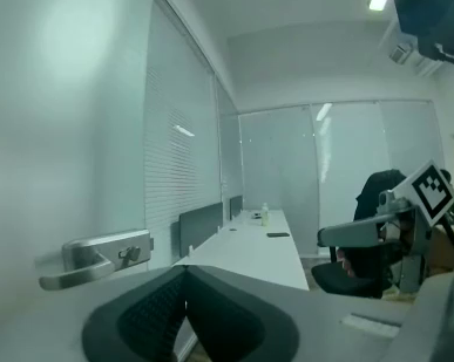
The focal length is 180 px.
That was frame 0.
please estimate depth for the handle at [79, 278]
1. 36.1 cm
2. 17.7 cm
2
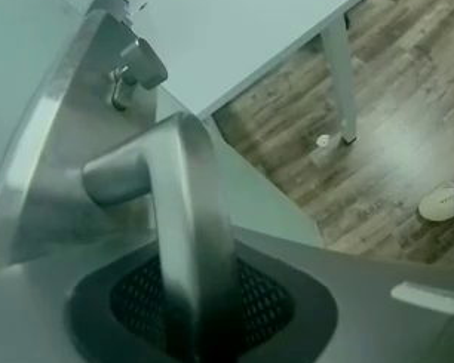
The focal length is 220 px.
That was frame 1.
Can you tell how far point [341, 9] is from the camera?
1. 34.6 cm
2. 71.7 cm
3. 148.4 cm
1
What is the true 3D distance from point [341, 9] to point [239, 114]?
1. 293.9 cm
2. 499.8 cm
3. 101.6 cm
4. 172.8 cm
3
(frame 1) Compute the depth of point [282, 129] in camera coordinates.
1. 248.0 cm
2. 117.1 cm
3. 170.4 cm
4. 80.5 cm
2
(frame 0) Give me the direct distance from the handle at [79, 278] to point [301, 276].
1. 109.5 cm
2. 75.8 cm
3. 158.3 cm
2
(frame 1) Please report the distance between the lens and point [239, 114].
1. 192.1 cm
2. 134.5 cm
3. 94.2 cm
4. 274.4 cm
2
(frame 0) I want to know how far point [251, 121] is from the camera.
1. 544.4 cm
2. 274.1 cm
2
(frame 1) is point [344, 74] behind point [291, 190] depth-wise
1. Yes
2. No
2
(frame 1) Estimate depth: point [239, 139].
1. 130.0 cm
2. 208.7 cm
1
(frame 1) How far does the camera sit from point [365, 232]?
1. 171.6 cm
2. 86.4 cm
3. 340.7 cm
2
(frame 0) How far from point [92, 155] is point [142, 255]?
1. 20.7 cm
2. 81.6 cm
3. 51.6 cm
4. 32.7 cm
4
